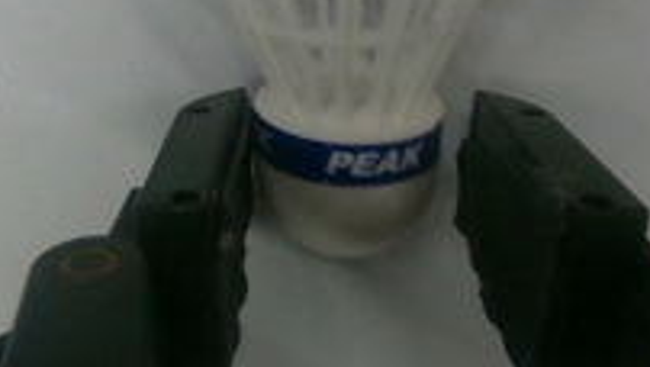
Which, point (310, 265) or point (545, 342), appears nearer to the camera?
point (545, 342)

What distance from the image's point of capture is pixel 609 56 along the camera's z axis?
11.1cm

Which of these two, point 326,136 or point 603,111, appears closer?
point 326,136

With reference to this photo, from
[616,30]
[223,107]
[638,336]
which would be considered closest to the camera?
[638,336]

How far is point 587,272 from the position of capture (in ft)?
0.222

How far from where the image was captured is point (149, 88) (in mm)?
105

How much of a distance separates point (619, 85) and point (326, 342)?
0.206ft

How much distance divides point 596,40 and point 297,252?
58mm

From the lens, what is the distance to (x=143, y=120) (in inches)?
4.18

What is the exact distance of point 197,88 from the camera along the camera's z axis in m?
0.106

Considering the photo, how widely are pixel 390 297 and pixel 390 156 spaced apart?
0.160 ft

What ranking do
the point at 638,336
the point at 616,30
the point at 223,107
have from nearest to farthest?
1. the point at 638,336
2. the point at 223,107
3. the point at 616,30

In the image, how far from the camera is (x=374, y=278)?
0.117 metres

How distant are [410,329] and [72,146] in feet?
0.204

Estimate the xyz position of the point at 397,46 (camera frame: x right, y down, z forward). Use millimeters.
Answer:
(7, -13, 68)

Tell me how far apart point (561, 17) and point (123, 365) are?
3.41 inches

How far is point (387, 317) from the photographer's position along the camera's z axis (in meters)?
0.119

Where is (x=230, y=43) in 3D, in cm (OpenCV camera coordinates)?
(-1.4, -2.1, 10.4)

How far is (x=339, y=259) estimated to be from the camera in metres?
0.116

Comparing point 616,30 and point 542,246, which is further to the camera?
point 616,30

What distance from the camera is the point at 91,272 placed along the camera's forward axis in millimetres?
59

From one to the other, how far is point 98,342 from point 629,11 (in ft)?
0.310

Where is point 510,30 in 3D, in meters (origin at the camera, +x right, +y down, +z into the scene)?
(0.029, -0.024, 0.108)
